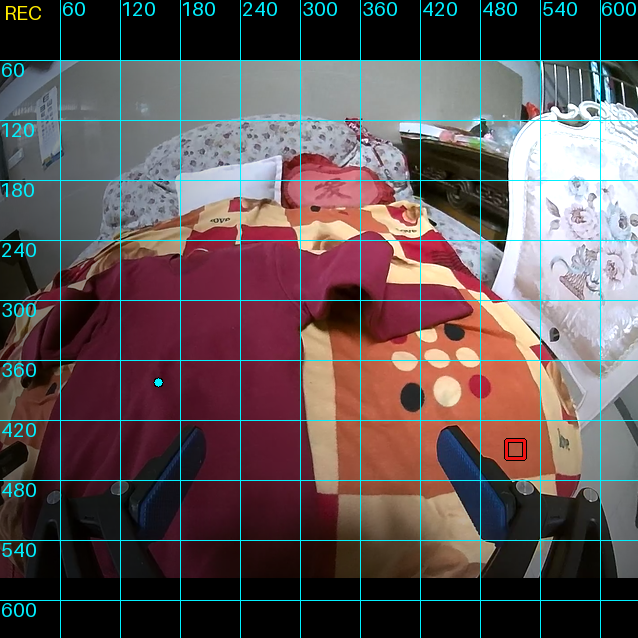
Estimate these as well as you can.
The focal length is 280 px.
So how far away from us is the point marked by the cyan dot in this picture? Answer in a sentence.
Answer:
The point marked by the cyan dot has a depth from the camera of 26.8 cm.
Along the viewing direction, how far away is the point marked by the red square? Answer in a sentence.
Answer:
Looking through the camera, the point marked by the red square is about 20.5 cm away.
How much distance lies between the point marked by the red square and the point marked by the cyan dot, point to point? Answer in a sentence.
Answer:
The estimated distance from the point marked by the cyan dot to the point marked by the red square is 39.6 cm.
